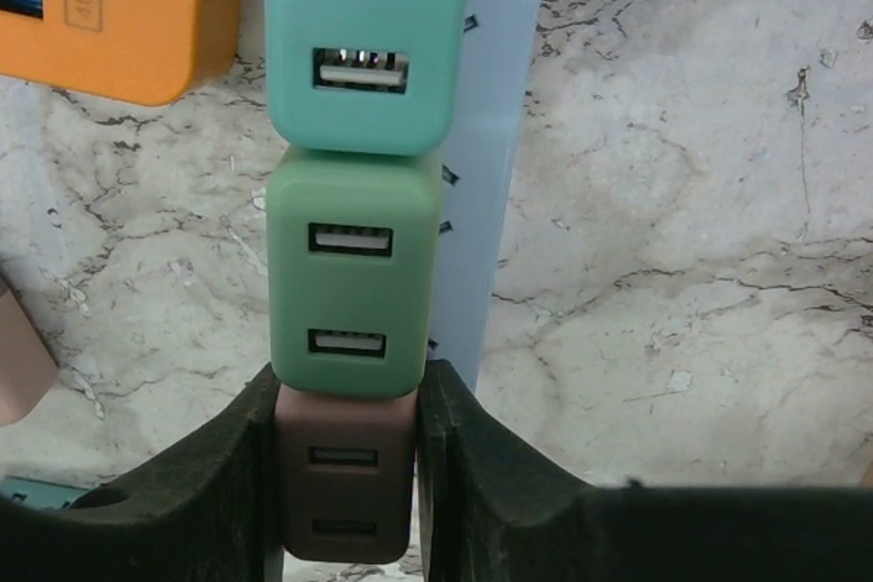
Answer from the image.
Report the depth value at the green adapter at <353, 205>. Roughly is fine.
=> 9 cm.
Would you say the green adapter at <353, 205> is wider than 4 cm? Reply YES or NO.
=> NO.
